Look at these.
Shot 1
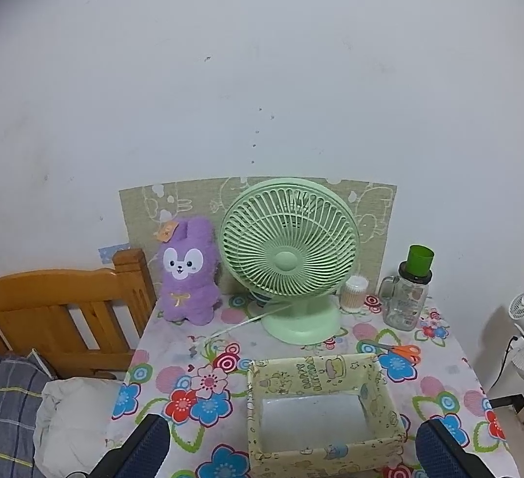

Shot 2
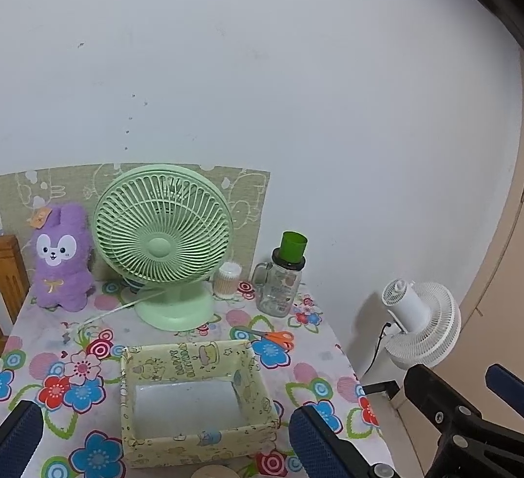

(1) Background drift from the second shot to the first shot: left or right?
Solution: Right.
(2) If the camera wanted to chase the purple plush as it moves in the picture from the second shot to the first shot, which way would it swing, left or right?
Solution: Right.
